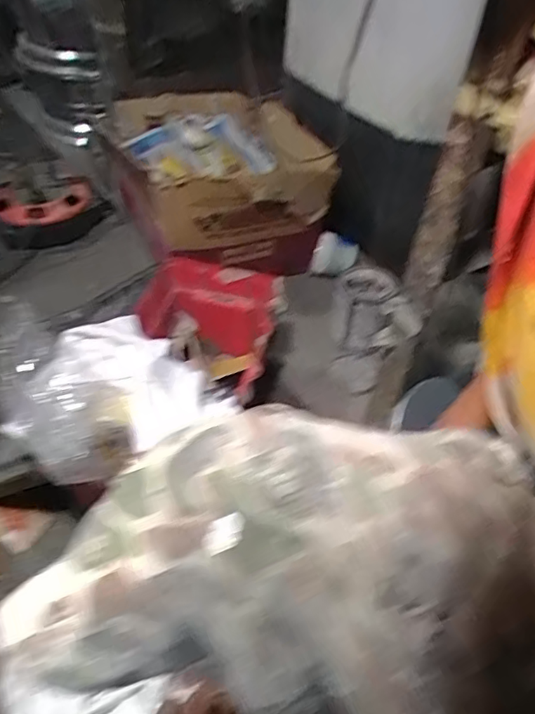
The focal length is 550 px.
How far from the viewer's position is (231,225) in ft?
3.334

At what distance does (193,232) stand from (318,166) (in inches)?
10.03

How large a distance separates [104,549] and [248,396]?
1.621 feet

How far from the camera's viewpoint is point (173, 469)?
0.772 feet

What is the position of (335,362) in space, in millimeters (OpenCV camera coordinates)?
(125, 10, 1008)

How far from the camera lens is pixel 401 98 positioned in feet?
2.853

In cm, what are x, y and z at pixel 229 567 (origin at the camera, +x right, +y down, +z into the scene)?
(-1.4, 8.0, 20.9)

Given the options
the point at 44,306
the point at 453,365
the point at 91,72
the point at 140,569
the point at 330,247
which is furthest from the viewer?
the point at 91,72

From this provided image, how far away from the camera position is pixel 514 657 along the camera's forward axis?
1.019 ft

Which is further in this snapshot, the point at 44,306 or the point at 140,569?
the point at 44,306

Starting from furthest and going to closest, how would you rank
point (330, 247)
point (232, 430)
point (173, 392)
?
1. point (330, 247)
2. point (173, 392)
3. point (232, 430)

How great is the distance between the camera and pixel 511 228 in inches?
11.86

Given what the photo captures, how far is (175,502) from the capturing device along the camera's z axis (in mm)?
224

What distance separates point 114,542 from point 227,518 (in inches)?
2.19

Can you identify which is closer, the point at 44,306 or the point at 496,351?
the point at 496,351

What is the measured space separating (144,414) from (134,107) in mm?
786

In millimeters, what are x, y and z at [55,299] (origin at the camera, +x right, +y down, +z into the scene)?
(-404, -110, 1047)

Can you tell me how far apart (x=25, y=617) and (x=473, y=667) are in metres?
0.230

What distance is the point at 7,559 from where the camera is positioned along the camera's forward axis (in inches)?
28.11

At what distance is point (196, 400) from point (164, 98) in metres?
0.834

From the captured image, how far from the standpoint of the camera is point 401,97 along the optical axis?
0.869 m

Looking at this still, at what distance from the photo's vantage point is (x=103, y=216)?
1.214 meters
